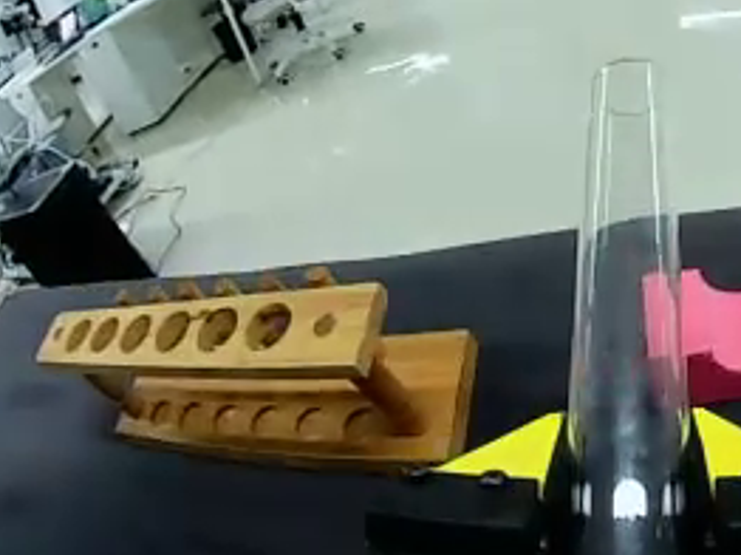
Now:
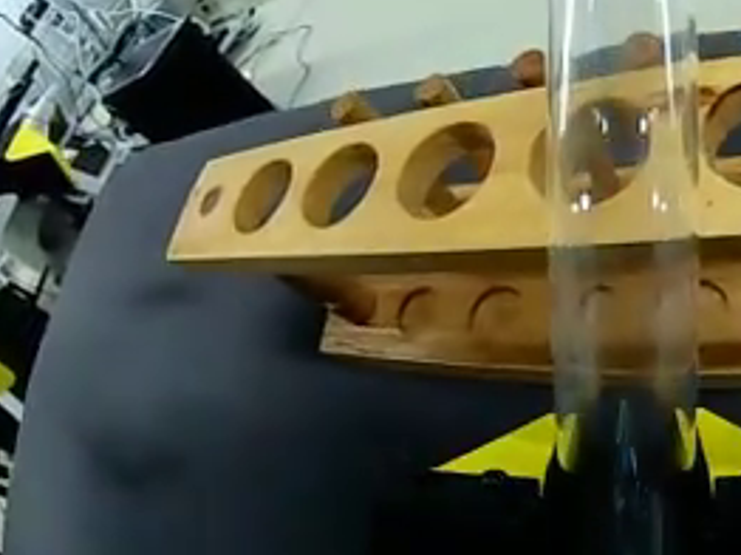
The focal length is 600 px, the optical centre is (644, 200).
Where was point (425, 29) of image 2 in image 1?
[285, 206]
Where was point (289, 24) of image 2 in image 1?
[167, 182]
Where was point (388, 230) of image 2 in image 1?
[121, 356]
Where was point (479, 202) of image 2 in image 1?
[146, 348]
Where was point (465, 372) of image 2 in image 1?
[182, 448]
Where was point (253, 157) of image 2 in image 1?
[83, 315]
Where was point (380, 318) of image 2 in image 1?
[148, 416]
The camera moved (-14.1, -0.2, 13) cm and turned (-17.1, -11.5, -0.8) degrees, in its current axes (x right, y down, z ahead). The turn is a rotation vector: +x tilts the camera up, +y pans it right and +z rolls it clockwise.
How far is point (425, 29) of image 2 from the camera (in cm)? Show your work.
In image 1: (285, 206)
Lens distortion: too large to triangulate
Depth by eye ≈ 180.7 cm
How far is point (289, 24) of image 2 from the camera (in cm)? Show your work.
In image 1: (167, 182)
Lens distortion: too large to triangulate
Depth by eye ≈ 225.8 cm
